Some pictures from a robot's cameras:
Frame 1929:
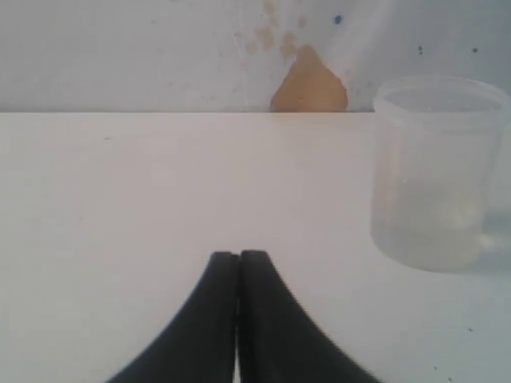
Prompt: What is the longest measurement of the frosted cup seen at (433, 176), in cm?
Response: 15.8 cm

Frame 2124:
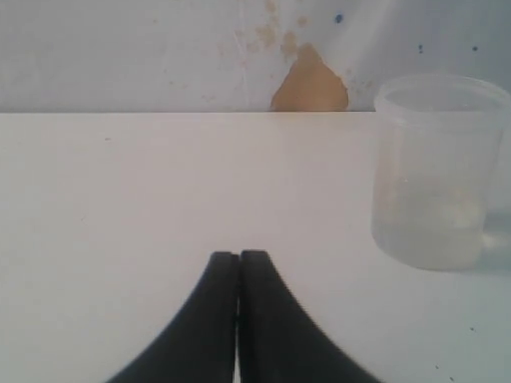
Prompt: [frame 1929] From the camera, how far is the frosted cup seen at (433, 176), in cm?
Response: 36.8 cm

